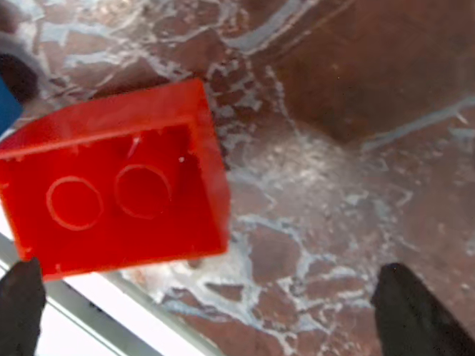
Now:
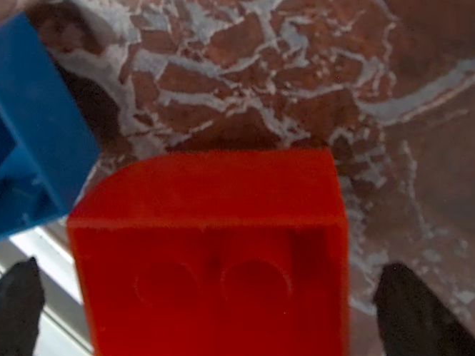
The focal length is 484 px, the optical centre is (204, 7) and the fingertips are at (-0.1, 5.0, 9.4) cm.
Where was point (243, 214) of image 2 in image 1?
[114, 126]
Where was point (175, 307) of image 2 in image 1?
[82, 221]
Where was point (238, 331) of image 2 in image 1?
[134, 233]
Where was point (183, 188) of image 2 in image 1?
[73, 118]
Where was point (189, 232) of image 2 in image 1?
[78, 150]
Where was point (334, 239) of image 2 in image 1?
[191, 134]
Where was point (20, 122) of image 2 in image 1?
out of view
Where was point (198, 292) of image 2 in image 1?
[98, 204]
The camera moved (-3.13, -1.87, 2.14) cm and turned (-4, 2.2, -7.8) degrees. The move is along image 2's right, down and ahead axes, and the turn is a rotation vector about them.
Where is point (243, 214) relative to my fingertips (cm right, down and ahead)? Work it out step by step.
In image 1: (114, 126)
Lens distortion: small
Without the rotation = (114, 126) rotated by (4, -2.2, 7.8) degrees = (83, 77)
Disparity in x = 83 − 243 = -160 px
Pixels from centre = 83 − 204 = -121 px
Depth = (focal length × move right − pixels from centre × move ahead) ÷ disparity = (484 × (-3.13) − (-121) × 2.14) ÷ (-160) = (-1514.92 − (-258.94)) ÷ (-160) = -1255.98 ÷ (-160) = 7.8 cm
Right of the camera ≈ 0.6 cm
Down from the camera ≈ 3.1 cm
Offset = (right, down, depth) − fingertips = (0.6, 3.1, 7.8) − (-0.1, 5.0, 9.4) = (0.7, -1.9, -1.6) cm
Would the fingertips close on that exact spot? no
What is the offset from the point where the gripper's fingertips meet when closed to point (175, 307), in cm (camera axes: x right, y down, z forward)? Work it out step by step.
In image 1: (82, 221)
Lens distortion: small
Without the rotation = (82, 221) rotated by (4, -2.2, 7.8) degrees = (40, 165)
Disparity in y = 165 − 307 = -142 px
Pixels from centre = 165 − 7 = 158 px
Depth = (focal length × move down − pixels from centre × move ahead) ÷ disparity = (484 × (-1.87) − 158 × 2.14) ÷ (-142) = (-905.08 − 338.12) ÷ (-142) = -1243.2 ÷ (-142) = 8.8 cm
Right of the camera ≈ -0.5 cm
Down from the camera ≈ 5.1 cm
Offset = (right, down, depth) − fingertips = (-0.5, 5.1, 8.8) − (-0.1, 5.0, 9.4) = (-0.4, 0.1, -0.6) cm
Would the fingertips close on that exact spot? yes
